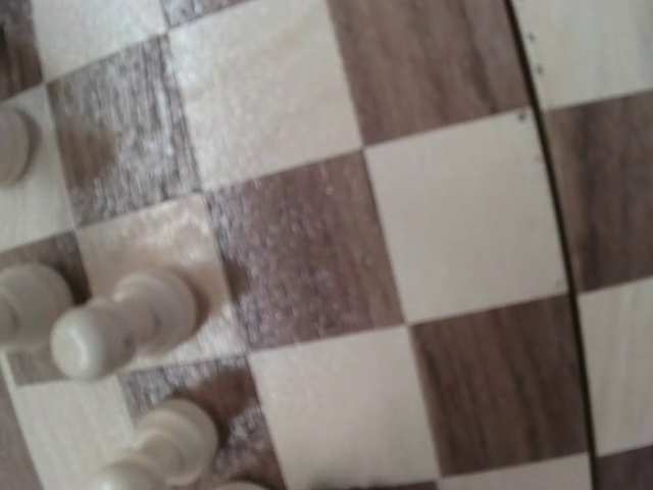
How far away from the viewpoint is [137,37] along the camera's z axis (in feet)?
0.300

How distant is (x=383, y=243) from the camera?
0.087 meters

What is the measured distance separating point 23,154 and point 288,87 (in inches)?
2.26

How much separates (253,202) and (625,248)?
0.210 ft

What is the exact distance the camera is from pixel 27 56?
9.7 cm

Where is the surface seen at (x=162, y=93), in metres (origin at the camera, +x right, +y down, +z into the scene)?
(-0.029, -0.028, 0.092)

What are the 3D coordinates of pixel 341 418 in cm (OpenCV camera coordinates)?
(0.4, 3.2, 9.3)

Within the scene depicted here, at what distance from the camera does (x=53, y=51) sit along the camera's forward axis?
9.5 cm

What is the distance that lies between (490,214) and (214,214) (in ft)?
0.157

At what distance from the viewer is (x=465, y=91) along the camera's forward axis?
81 millimetres

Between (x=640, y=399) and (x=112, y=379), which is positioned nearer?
(x=640, y=399)

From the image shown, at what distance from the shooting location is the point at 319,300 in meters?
0.091

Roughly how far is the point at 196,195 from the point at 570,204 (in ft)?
0.212

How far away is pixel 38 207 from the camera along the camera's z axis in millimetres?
101

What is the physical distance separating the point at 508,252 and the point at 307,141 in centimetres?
3.8

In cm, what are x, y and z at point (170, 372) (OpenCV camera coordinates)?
(-3.0, 2.5, 9.9)

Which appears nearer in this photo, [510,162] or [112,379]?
[510,162]

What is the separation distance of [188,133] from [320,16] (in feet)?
0.103

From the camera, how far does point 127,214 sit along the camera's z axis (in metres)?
0.096

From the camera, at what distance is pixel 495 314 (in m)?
0.085
